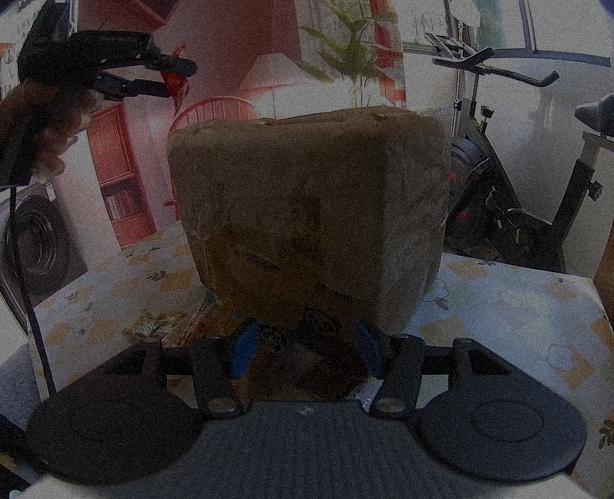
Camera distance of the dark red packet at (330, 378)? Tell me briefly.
Approximately 0.253 metres.

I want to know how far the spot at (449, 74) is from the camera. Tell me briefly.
Close to 1.169 metres.

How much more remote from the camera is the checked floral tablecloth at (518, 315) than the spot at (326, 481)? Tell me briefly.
Around 0.242 metres deeper.

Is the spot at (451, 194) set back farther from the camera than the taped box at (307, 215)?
Yes

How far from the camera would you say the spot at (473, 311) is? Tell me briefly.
Approximately 0.301 metres.

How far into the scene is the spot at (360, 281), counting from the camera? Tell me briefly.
The camera is 0.199 metres from the spot at (360, 281).

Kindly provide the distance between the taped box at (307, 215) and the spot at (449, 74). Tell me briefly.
My estimate is 1.543 metres.

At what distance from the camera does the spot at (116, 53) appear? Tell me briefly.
Maybe 0.157 metres.

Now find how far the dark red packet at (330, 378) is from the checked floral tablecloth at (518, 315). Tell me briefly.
Estimated: 0.246 metres.

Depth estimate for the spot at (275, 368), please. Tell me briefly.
The depth is 0.249 metres.

